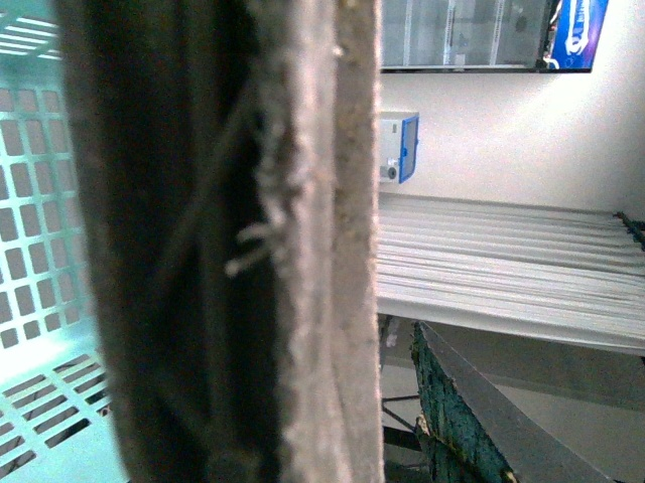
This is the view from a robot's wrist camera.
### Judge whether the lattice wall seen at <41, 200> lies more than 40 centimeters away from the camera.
nope

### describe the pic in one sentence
A large, blurry dark object with a greyish-brown edge fills the middle of a sideways view, with a mint green plastic basket on the left and a white wall and slatted panel on the right.

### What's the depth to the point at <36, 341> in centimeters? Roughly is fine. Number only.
29

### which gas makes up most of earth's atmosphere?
nitrogen

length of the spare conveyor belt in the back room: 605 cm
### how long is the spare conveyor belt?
605 cm

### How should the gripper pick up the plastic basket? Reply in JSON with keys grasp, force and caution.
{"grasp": "pinch the rim", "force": "moderate", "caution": "avoid snagging the openings"}

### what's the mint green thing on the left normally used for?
holding and carrying items

